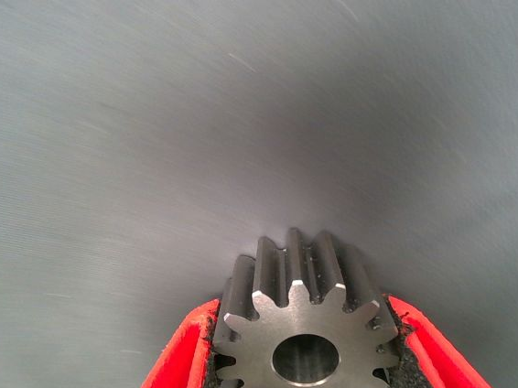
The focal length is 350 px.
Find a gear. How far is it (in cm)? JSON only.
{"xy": [306, 327], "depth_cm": 7.4}
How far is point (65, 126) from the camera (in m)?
0.082
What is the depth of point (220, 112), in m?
0.080
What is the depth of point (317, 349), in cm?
8.7
